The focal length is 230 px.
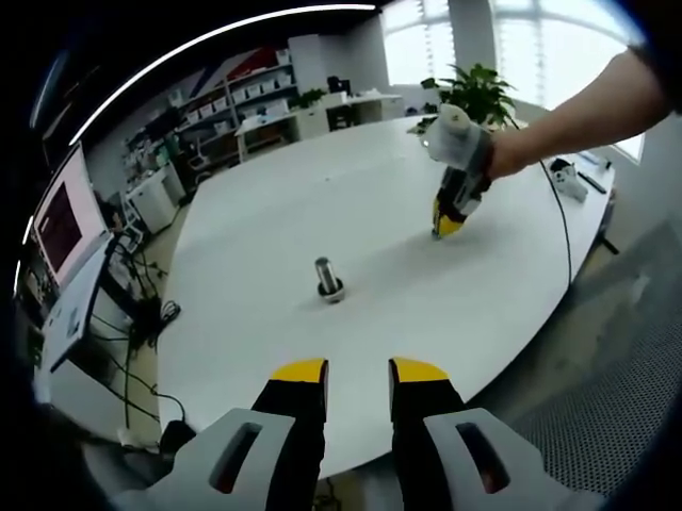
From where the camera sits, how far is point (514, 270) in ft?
0.968

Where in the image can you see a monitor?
(61, 218)

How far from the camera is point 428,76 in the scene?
240.9 centimetres

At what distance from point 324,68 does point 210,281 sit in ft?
16.981

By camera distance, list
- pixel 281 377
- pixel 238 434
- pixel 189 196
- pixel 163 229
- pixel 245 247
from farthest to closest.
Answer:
pixel 189 196 → pixel 163 229 → pixel 245 247 → pixel 281 377 → pixel 238 434

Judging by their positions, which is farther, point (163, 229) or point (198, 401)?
point (163, 229)

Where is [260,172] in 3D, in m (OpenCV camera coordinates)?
(-0.357, -0.331, 0.756)

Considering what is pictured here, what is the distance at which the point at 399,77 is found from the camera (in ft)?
9.529

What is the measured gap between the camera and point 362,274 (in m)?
0.338

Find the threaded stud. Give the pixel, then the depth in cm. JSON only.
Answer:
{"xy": [328, 277], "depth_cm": 28.4}

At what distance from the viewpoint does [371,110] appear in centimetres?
278.3

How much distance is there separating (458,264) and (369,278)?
141 millimetres

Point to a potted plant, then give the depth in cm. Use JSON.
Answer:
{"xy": [481, 94], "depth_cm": 59.6}

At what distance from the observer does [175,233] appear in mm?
2240

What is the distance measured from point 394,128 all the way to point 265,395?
1156 mm

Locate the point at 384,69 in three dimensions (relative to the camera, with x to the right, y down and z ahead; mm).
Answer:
(541, -3539, 3049)

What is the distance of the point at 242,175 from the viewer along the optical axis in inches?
31.41

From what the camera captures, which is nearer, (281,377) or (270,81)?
(281,377)

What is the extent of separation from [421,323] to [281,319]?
18.9 centimetres

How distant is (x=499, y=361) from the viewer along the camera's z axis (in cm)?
21.0
